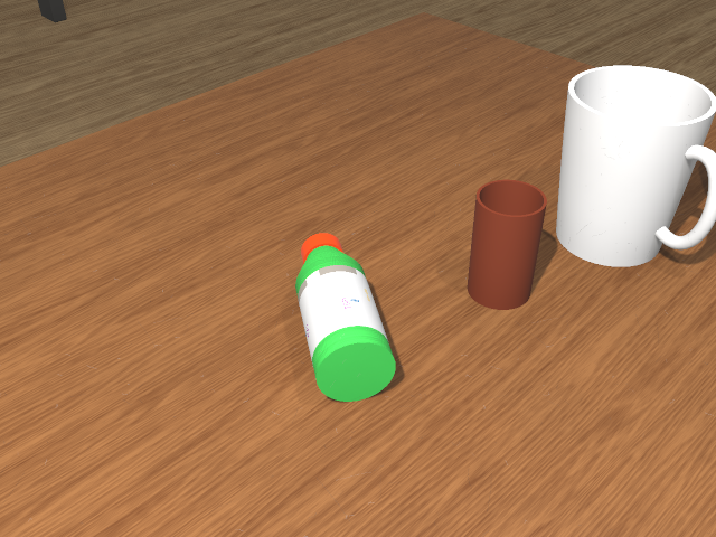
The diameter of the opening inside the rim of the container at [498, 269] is 42 millimeters.
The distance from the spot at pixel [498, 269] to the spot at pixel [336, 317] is 125 millimeters.
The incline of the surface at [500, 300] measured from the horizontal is 89°.
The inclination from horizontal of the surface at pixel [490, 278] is 90°.
